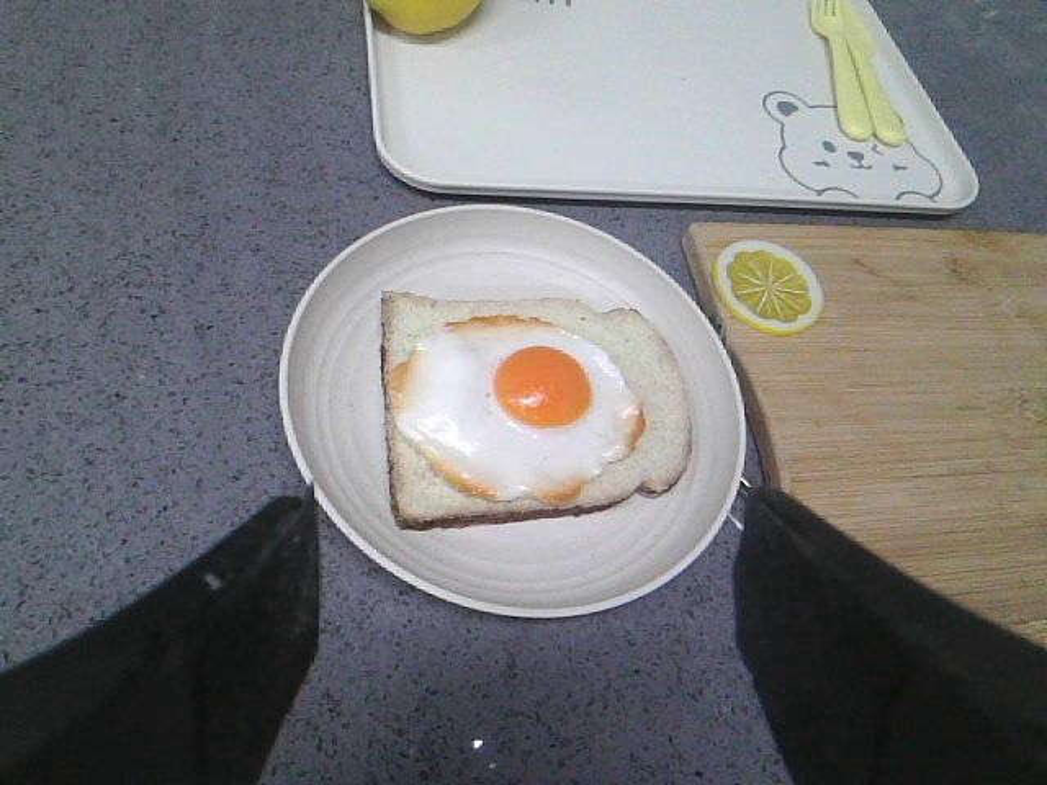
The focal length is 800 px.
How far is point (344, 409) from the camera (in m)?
0.336
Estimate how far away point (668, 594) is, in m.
0.326
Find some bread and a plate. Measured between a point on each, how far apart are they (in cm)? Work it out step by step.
Bread: pixel (427, 502), depth ≈ 30.7 cm
Plate: pixel (547, 568), depth ≈ 31.6 cm
Difference across the image ≈ 5.3 cm
Depth difference = 31.6 - 30.7 = 0.9 cm
Distance = √(difference across the image² + depth difference²) = √(5.3² + 0.9²) = 5.4 cm
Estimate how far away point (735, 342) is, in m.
0.391
